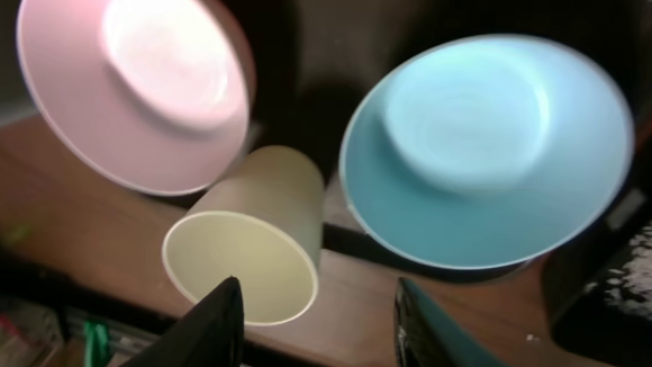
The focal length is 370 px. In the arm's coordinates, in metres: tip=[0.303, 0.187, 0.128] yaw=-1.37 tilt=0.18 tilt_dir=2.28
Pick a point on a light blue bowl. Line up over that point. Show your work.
Light blue bowl: at (486, 155)
Spot straight below the gripper: (344, 156)
Error right in the picture ≈ 0.077 m
Error up in the picture ≈ -0.015 m
Picture right, in the arm's axes = (cos(yaw), sin(yaw)) = (cos(-1.37), sin(-1.37)) = (0.199, -0.980)
Picture up, in the arm's axes = (-sin(yaw), cos(yaw)) = (0.980, 0.199)
Move = error right × picture right + error up × picture up = 0.077 × (0.199, -0.980) + (-0.015) × (0.980, 0.199) = (0.001, -0.078) m
New position = tip + move = (0.303, 0.187) + (0.001, -0.078) = (0.304, 0.109) m
Distance to move = √(0.001² + (-0.078)²) = 0.078 m
Already lined up (within 0.02 m)? 0.078 ≥ 0.02, so no
